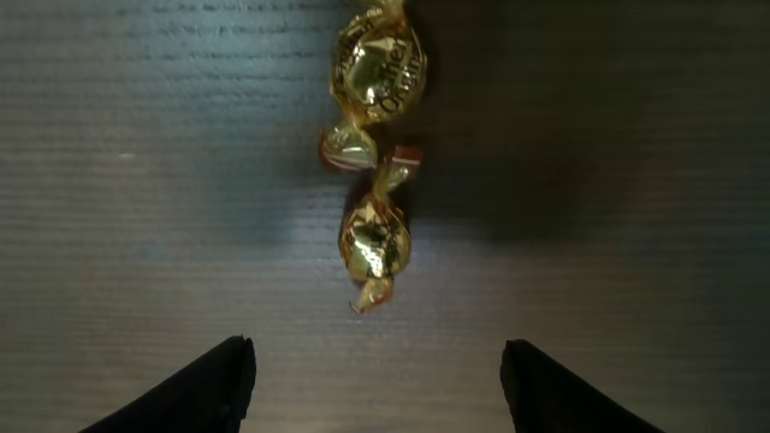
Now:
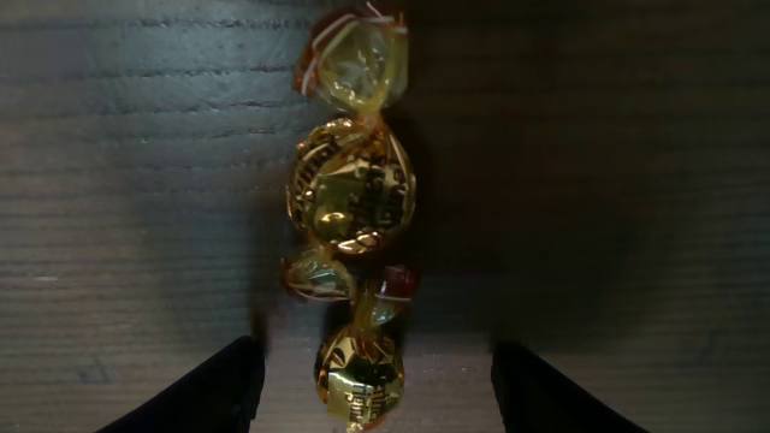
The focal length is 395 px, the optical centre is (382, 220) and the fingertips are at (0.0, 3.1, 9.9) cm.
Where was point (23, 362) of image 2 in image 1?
[96, 236]
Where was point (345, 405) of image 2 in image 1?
[364, 260]
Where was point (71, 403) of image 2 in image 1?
[129, 279]
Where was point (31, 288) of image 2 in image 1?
[114, 164]
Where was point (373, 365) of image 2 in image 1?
[387, 223]
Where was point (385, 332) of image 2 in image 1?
[396, 204]
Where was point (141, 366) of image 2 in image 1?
[191, 243]
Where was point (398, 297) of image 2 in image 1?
[409, 160]
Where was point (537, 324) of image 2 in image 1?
[519, 212]
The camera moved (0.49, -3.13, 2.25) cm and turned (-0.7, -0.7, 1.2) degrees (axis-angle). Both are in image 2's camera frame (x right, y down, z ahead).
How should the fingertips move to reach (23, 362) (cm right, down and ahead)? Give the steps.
In image 1: (96, 236)
Lens distortion: small
Without the rotation = (96, 236) rotated by (0.7, 0.7, -1.2) degrees = (104, 237)
Shift in y = 237 − 362 = -125 px
Pixels from centre = 237 − 220 = 17 px
Depth = (focal length × move down − pixels from centre × move ahead) ÷ shift = (395 × (-3.13) − 17 × 2.25) ÷ (-125) = (-1236.35 − 38.25) ÷ (-125) = -1274.6 ÷ (-125) = 10.2 cm
Right of the camera = (x − centre x) × depth ÷ focal length = (23 − 382) × 10.2 ÷ 395 = -9.3 cm
Down from the camera = (y − centre y) × depth ÷ focal length = (362 − 220) × 10.2 ÷ 395 = 3.7 cm
From the fingertips = (right, down, depth) − fingertips = (-9.3, 3.7, 10.2) − (0.0, 3.1, 9.9) = (-9.3, 0.6, 0.3) cm
Between the fingers? no
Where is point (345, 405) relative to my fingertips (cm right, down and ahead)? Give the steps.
In image 1: (364, 260)
Lens distortion: small
Without the rotation = (364, 260) rotated by (0.7, 0.7, -1.2) degrees = (370, 255)
Shift in y = 255 − 405 = -150 px
Pixels from centre = 255 − 220 = 35 px
Depth = (focal length × move down − pixels from centre × move ahead) ÷ shift = (395 × (-3.13) − 35 × 2.25) ÷ (-150) = (-1236.35 − 78.75) ÷ (-150) = -1315.1 ÷ (-150) = 8.8 cm
Right of the camera = (x − centre x) × depth ÷ focal length = (345 − 382) × 8.8 ÷ 395 = -0.8 cm
Down from the camera = (y − centre y) × depth ÷ focal length = (405 − 220) × 8.8 ÷ 395 = 4.1 cm
From the fingertips = (right, down, depth) − fingertips = (-0.8, 4.1, 8.8) − (0.0, 3.1, 9.9) = (-0.8, 1.0, -1.1) cm
Between the fingers? yes
